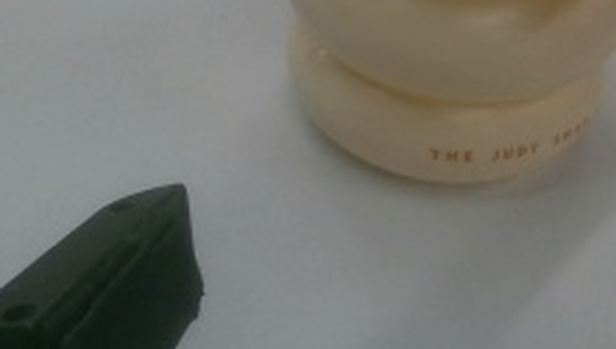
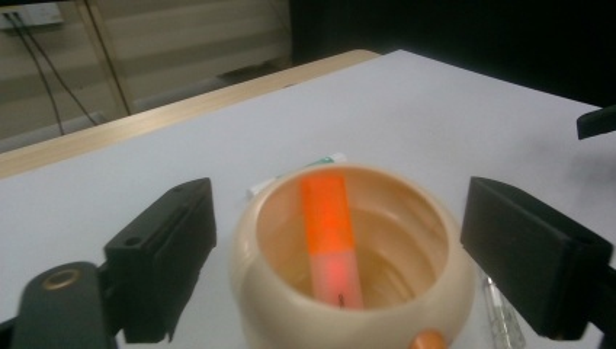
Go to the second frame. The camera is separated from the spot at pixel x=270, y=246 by 15.6 centimeters.
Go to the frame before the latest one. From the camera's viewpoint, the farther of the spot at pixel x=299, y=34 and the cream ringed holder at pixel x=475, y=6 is the spot at pixel x=299, y=34.
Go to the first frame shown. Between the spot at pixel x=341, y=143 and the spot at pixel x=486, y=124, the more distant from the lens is the spot at pixel x=341, y=143.
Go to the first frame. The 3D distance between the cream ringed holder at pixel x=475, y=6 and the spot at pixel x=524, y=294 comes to 8.0 centimeters.
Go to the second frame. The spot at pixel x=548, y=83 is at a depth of 67.8 centimeters.
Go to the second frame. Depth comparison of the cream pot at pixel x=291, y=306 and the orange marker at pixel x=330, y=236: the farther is the orange marker.
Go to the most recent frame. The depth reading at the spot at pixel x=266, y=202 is 14.3 centimeters.
